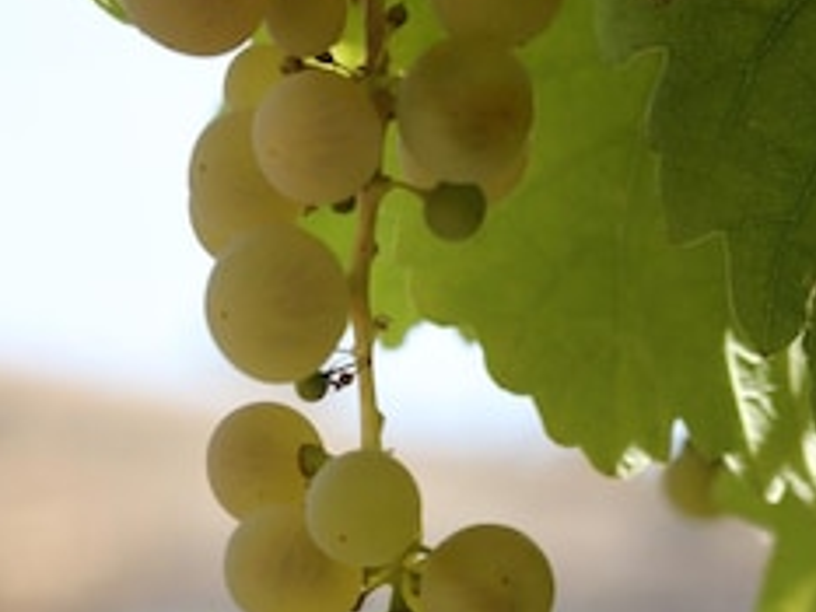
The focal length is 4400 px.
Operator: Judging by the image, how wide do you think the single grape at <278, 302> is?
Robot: Approx. 15 mm.
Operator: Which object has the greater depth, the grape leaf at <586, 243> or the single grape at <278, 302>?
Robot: The grape leaf.
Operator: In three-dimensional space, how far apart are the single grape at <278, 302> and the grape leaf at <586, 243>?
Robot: Approx. 92 mm.
